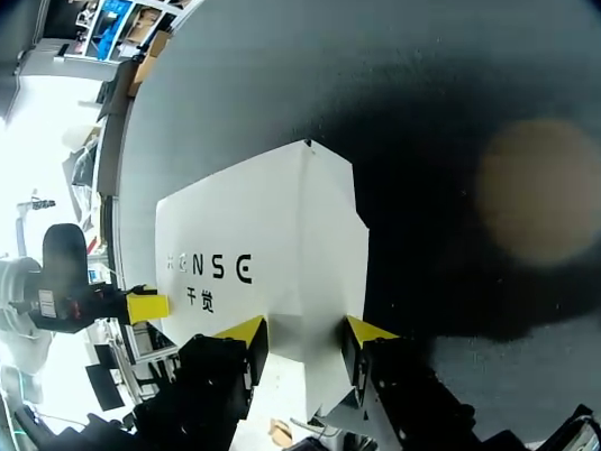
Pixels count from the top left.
How far off is pixel x=265, y=81 from whoever took this picture, in millimetres? No need to be exact.
182

Pixel x=312, y=181 closer than pixel x=229, y=58?
yes

camera to pixel x=282, y=384 distance pls
[millimetres] No need to be exact.
107

Guess how far pixel x=246, y=254 is from the lens. [millimetres] No need to be exact.
125

Tell me the distance between the camera and pixel x=454, y=220. [millimetres] No need to be exact.
101

